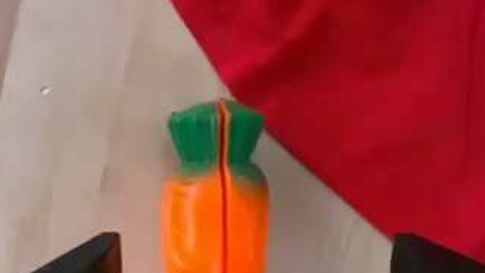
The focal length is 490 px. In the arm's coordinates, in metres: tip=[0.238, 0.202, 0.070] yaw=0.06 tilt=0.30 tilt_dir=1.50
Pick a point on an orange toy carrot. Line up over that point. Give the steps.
Orange toy carrot: at (214, 197)
Where the gripper would land: (248, 225)
Gap right in the picture ~ -0.011 m
Gap up in the picture ~ 0.010 m
Picture right, in the arm's axes = (cos(yaw), sin(yaw)) = (cos(0.06), sin(0.06)) = (0.998, 0.060)
Picture up, in the arm's axes = (-sin(yaw), cos(yaw)) = (-0.060, 0.998)
Move = gap right * picture right + gap up * picture up = -0.011 * (0.998, 0.060) + 0.010 * (-0.060, 0.998) = (-0.012, 0.009) m
Target = tip + move = (0.238, 0.202) + (-0.012, 0.009) = (0.226, 0.211) m
Length of the move = sqrt((-0.012)**2 + 0.009**2) = 0.015 m
Lined up before moving (within 0.02 m)? 0.015 < 0.02, so yes
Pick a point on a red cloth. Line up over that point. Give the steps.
Red cloth: at (478, 89)
Where the gripper would land: (248, 225)
Gap right in the picture ~ 0.094 m
Gap up in the picture ~ 0.048 m
Picture right, in the arm's axes = (cos(yaw), sin(yaw)) = (cos(0.06), sin(0.06)) = (0.998, 0.060)
Picture up, in the arm's axes = (-sin(yaw), cos(yaw)) = (-0.060, 0.998)
Move = gap right * picture right + gap up * picture up = 0.094 * (0.998, 0.060) + 0.048 * (-0.060, 0.998) = (0.091, 0.054) m
Target = tip + move = (0.238, 0.202) + (0.091, 0.054) = (0.329, 0.256) m
Length of the move = sqrt(0.091**2 + 0.054**2) = 0.106 m
Lined up before moving (within 0.02 m)? 0.106 >= 0.02, so no
